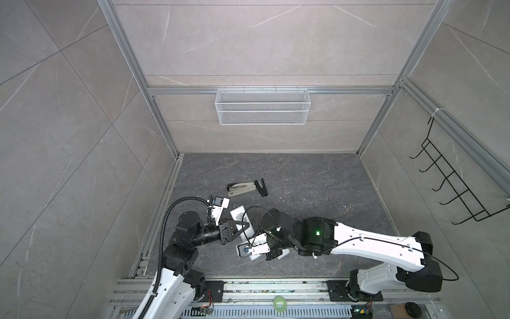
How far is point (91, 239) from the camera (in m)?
0.65
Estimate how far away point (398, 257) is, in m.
0.41
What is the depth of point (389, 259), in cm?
42.4
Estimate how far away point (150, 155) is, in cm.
100.0
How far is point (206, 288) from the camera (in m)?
0.75
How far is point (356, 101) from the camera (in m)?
1.00
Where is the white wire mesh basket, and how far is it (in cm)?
(289, 108), 89.9 cm
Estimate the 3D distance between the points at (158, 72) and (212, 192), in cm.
62.8
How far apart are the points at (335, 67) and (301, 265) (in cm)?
87.9
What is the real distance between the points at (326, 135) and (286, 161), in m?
0.28
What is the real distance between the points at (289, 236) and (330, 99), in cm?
79.4
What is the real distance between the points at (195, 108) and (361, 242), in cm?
95.2
